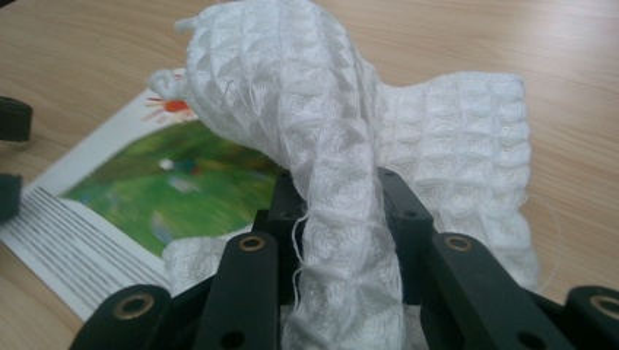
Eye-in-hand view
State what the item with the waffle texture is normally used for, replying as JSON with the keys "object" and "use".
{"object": "waffle-textured cloth", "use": "wiping or drying things"}
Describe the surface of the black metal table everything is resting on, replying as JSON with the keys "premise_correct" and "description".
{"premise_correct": false, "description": "The table is not black metal; it has a light brown wood-grain surface."}
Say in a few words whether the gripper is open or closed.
Closed on the fabric
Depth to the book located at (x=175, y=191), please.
0.138 meters
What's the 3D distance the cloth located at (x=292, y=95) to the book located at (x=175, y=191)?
0.081 meters
